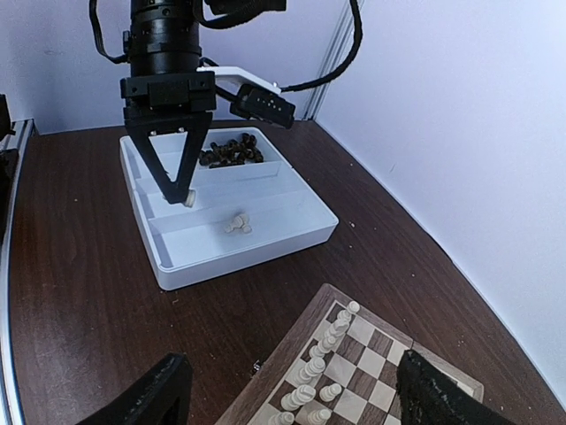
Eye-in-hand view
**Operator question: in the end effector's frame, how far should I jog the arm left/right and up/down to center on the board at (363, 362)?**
Right by 3.3 inches; down by 7.6 inches

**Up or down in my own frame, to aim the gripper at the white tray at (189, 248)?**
Down

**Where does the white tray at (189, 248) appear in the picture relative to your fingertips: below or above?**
Above

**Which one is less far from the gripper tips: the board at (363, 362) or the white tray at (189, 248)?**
The board

